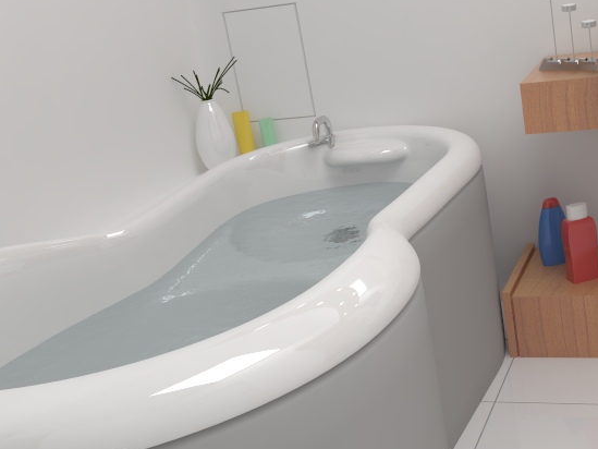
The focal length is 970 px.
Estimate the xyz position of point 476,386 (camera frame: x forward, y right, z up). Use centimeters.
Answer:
(225, 42, -38)

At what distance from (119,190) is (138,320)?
65 centimetres

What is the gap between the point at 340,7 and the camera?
2.71 metres

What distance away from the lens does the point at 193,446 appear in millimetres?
1164

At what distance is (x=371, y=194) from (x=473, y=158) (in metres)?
0.37

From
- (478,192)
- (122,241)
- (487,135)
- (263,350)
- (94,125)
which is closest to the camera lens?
(263,350)

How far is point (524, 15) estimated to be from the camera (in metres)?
2.51

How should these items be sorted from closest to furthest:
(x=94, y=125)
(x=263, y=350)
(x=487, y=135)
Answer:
1. (x=263, y=350)
2. (x=94, y=125)
3. (x=487, y=135)

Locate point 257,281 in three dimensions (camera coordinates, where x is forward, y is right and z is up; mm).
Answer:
(2083, -87, -122)

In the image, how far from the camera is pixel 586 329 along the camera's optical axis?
236 centimetres

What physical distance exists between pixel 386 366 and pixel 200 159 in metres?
1.67

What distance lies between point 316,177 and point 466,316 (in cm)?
72

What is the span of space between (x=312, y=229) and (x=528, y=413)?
670 millimetres

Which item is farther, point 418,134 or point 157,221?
point 418,134

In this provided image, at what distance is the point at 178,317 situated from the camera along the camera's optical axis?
6.39 feet

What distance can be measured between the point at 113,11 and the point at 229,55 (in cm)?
44

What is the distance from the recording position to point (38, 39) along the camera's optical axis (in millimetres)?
2290

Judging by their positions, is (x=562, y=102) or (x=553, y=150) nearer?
(x=562, y=102)

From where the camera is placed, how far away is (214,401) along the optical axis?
1165 mm

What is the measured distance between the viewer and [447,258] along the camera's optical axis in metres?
2.09

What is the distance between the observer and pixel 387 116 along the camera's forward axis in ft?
9.05

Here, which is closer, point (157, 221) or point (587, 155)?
point (157, 221)

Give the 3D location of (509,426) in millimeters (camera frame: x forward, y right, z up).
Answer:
(2145, 471, -453)
